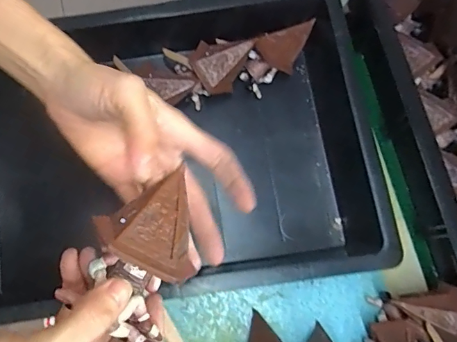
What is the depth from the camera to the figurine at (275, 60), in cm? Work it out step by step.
Edge pixels: (315, 18), (257, 98)
Real size parallel to the image plane ≈ 12.1 cm
Size in pixels = √((315 − 257)² + (98 − 18)²) = 99 px
Focal length ≈ 430 px
Depth = focal length × real size ÷ size in pixels = 430 × 12.1 ÷ 99 = 52.6 cm
